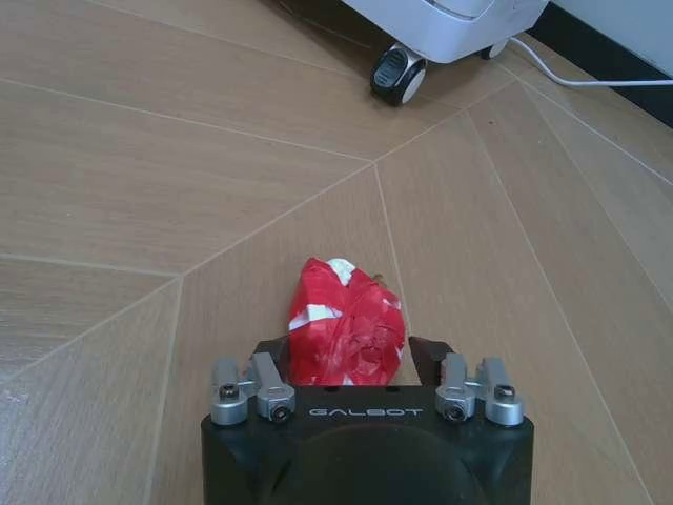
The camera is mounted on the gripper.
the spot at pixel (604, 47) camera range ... 796 millimeters
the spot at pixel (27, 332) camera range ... 198 millimeters
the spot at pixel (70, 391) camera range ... 189 millimeters
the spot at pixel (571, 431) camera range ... 265 millimeters
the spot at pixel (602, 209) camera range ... 474 millimeters
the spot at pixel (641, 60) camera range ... 770 millimeters
